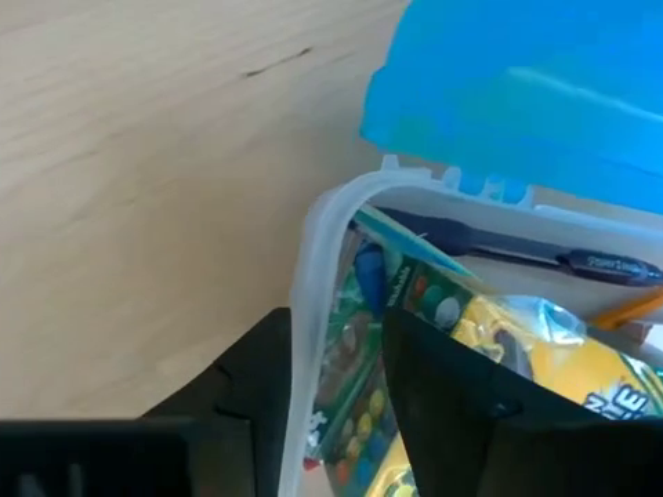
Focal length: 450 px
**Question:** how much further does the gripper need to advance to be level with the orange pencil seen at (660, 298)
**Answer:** Along where the gripper points, the separation between its tips and the orange pencil seen at (660, 298) is 0.053 meters.

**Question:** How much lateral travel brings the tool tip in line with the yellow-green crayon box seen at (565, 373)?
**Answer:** In the left-right direction, the yellow-green crayon box seen at (565, 373) is displaced from the claw by 0.059 meters right.

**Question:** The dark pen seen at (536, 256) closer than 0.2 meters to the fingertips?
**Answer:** yes

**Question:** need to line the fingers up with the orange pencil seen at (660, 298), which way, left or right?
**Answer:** Relative to my fingers, the orange pencil seen at (660, 298) is on my right.

